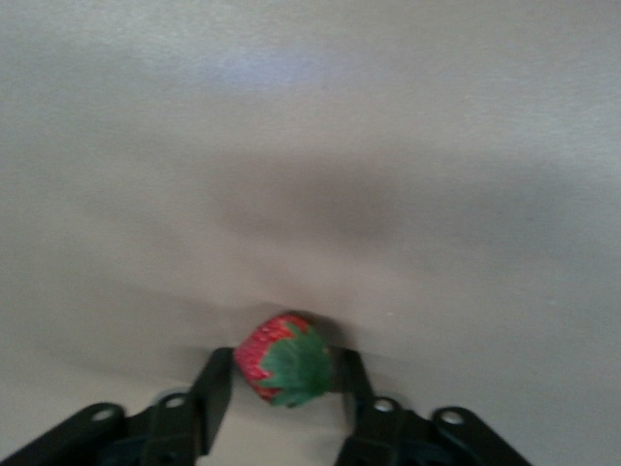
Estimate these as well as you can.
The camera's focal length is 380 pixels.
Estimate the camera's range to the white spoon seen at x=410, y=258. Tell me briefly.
I don't see a white spoon.

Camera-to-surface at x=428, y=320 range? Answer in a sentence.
Measured from the camera, the surface at x=428, y=320 is 5.7 inches away.

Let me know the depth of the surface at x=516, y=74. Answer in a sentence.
The camera's distance to the surface at x=516, y=74 comes out to 4.6 inches.

